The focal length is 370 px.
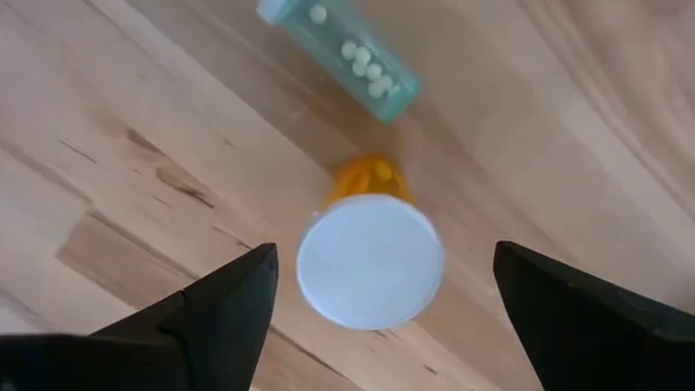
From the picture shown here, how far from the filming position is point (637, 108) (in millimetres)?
153

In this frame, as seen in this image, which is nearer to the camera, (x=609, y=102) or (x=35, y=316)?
(x=609, y=102)

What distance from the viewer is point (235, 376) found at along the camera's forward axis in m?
0.078

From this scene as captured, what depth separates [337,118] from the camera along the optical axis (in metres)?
0.162

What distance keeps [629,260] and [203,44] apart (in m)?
0.224

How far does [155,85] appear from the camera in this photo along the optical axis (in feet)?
0.529

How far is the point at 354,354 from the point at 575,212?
0.138m

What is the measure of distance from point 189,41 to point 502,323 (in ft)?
0.672

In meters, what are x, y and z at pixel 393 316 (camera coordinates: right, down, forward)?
(0.015, 0.038, 0.117)

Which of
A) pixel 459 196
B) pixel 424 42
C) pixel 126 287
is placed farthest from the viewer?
pixel 126 287

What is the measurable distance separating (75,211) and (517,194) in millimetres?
216

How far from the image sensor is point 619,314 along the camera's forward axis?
0.203 ft

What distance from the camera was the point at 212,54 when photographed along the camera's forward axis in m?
0.155

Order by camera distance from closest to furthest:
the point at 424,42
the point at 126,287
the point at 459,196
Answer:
the point at 424,42
the point at 459,196
the point at 126,287

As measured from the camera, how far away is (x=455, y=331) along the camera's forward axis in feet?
0.655

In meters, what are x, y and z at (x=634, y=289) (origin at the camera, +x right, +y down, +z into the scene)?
(0.148, 0.049, 0.185)

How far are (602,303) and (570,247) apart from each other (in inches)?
5.09

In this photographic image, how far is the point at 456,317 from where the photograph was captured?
7.72 inches

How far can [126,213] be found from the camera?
7.25 inches

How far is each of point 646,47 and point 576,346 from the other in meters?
0.139

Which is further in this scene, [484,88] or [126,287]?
[126,287]

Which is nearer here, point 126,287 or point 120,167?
point 120,167

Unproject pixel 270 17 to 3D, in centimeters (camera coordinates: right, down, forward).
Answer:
(-3.1, -7.1, 14.8)
